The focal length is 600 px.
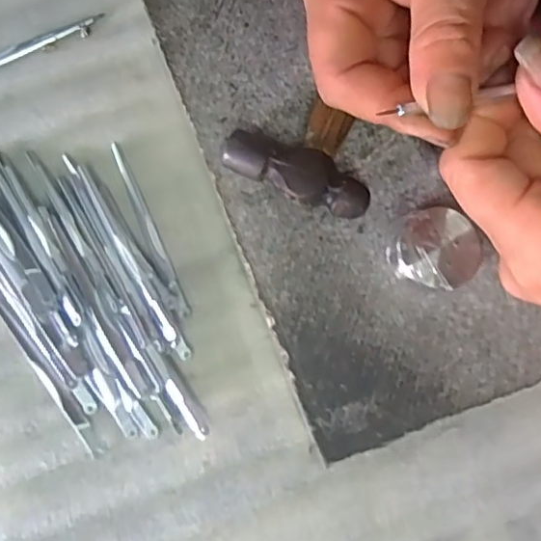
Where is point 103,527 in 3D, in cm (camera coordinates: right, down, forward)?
(-8.0, 12.1, 31.0)

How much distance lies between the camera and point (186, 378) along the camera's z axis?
1.031ft

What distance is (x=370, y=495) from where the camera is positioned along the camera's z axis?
0.312 meters

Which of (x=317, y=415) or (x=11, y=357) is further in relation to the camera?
(x=11, y=357)

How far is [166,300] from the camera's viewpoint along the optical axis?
31.1cm

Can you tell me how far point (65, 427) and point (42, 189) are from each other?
122 mm

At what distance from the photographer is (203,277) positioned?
0.321 meters

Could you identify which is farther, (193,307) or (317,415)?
(193,307)

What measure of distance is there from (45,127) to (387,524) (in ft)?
0.888

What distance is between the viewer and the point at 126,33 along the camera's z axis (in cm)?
33.2

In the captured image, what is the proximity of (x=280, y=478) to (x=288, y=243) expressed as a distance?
0.121 meters

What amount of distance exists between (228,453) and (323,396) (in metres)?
0.077

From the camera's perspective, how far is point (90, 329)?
12.07 inches

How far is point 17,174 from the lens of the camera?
12.71 inches

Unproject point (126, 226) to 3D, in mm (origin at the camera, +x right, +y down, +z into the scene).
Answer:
(-76, -25, 318)

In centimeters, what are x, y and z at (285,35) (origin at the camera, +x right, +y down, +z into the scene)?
(0.7, -11.3, 27.7)

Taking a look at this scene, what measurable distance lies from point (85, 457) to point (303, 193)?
172 mm

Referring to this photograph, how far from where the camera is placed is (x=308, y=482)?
31.1 centimetres

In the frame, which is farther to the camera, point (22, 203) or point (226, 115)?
point (22, 203)

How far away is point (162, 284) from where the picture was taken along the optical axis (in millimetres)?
313

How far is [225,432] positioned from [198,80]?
0.567ft
